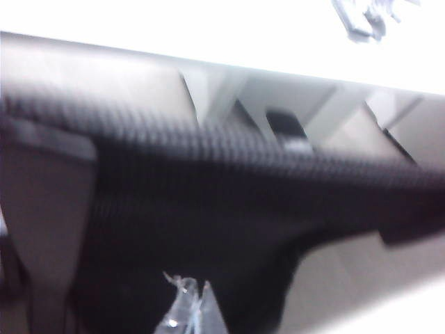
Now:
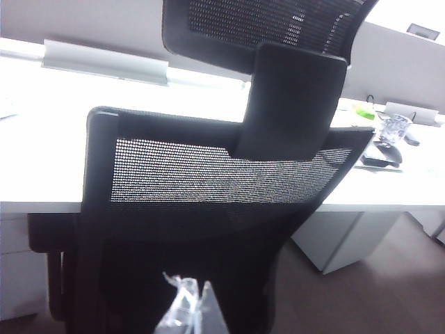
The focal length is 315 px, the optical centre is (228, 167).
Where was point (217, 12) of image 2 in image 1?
out of view
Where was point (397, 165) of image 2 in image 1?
[379, 39]
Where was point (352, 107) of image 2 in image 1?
out of view
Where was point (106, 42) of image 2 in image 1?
out of view
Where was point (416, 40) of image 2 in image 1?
out of view
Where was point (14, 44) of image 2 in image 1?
out of view
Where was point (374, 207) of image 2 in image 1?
[351, 80]
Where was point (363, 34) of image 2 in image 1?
out of view
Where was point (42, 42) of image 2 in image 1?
out of view
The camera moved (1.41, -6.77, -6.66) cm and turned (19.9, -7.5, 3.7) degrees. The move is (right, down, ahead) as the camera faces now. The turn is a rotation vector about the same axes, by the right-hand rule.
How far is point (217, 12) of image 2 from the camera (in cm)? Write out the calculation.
In image 1: out of view, so can't triangulate
Estimated depth ≈ 35.7 cm
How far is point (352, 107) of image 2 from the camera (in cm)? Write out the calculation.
In image 1: out of view, so can't triangulate
Estimated depth ≈ 127.2 cm
